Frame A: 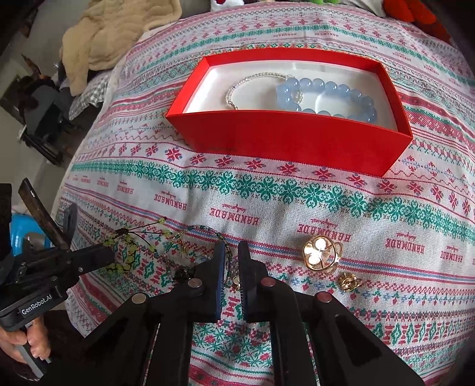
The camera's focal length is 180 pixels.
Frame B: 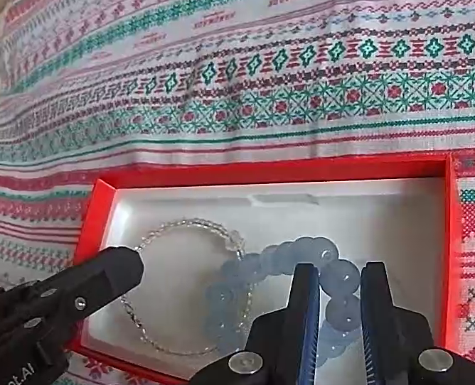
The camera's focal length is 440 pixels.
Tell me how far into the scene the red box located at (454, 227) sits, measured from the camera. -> Around 5.2in.
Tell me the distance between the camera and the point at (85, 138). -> Around 13.5in.
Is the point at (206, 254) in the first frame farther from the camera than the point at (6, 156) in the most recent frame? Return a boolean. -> False
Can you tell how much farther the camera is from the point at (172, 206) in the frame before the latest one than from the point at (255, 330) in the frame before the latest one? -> Around 2.5in.
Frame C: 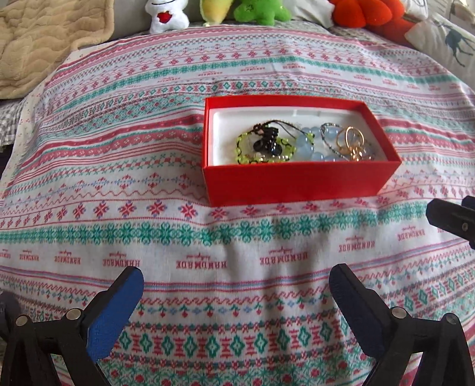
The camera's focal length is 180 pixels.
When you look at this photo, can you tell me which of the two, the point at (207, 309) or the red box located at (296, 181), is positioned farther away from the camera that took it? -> The red box located at (296, 181).
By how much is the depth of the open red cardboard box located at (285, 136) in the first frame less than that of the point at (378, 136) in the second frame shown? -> 3.5in.
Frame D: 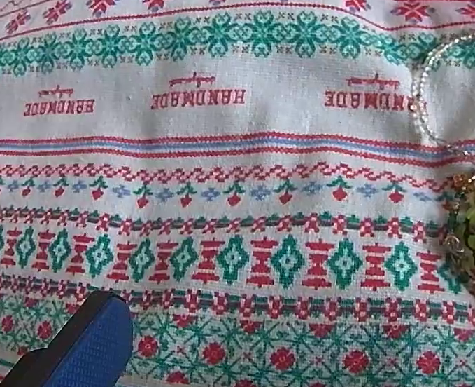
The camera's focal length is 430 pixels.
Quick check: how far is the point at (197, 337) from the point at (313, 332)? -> Around 1.5in.
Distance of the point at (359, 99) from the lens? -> Around 7.5in.
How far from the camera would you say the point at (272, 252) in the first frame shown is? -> Around 4.9in.
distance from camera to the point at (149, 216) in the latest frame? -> Around 7.6in.
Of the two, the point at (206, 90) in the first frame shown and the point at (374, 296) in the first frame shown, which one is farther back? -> The point at (206, 90) in the first frame shown.
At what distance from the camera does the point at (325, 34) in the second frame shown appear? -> Around 9.7in.
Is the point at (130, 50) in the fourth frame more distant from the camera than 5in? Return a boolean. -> True
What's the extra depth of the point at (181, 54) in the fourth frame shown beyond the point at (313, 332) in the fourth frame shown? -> Around 2.0in.
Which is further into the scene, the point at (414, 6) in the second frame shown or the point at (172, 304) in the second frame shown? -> The point at (414, 6) in the second frame shown.
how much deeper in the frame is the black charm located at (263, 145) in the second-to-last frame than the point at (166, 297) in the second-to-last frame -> Around 1.2in.
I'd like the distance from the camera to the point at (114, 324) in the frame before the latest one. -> Around 2.8in.
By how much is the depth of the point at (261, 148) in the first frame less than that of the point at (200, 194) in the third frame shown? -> 2.6in.
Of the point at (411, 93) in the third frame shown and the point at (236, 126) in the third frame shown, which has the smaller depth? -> The point at (236, 126) in the third frame shown.
